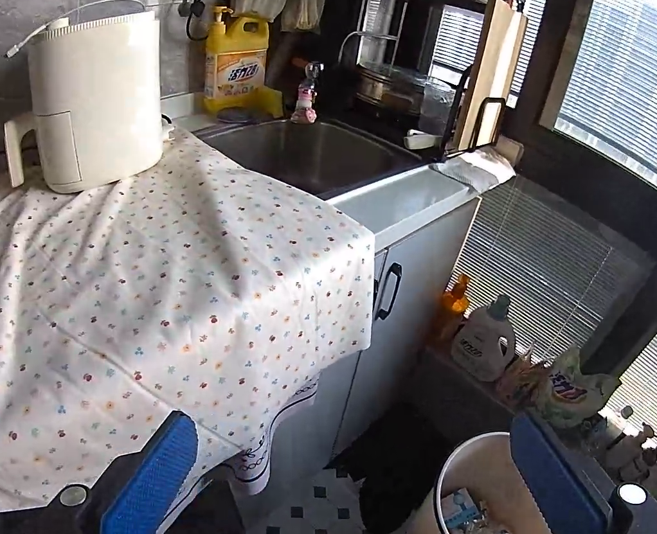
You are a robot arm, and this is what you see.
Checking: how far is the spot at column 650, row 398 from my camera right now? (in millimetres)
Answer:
It's about 736 mm away.
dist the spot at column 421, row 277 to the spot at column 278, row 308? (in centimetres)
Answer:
It's about 42.8 cm.
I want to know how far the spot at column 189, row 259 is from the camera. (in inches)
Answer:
Around 16.5 in.
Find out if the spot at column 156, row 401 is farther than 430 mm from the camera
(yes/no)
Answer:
no
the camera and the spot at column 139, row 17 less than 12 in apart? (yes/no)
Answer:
no
